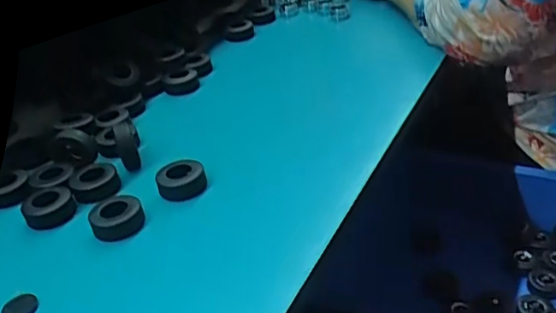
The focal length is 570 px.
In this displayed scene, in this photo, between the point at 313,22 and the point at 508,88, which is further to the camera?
the point at 313,22

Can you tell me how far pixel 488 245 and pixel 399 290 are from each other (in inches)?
5.56

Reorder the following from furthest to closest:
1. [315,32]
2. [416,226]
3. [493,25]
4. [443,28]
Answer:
[315,32] > [416,226] > [443,28] > [493,25]

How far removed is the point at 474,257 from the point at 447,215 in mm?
58

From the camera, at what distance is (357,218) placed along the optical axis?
657mm

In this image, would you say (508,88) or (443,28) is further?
(508,88)

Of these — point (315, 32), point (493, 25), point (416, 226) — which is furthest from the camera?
point (315, 32)

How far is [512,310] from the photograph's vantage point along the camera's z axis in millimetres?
621

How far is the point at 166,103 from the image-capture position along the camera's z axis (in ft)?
2.204

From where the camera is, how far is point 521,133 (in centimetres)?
74.0

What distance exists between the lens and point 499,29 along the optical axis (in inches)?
21.26

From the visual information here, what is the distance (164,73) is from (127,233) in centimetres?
31.9

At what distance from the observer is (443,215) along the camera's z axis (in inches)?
27.49

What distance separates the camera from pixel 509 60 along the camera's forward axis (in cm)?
59.6

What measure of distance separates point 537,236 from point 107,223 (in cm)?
53.7

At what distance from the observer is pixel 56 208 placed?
0.458m

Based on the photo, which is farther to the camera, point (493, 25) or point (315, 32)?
point (315, 32)

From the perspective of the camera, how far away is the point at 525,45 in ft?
1.845

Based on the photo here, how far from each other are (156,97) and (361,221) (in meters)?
0.281

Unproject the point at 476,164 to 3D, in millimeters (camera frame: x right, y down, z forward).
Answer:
(255, 10, 731)

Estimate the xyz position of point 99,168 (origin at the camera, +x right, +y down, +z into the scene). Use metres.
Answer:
(-0.153, 0.011, 0.488)

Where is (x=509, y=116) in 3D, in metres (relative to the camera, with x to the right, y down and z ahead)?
(0.306, -0.053, 0.751)
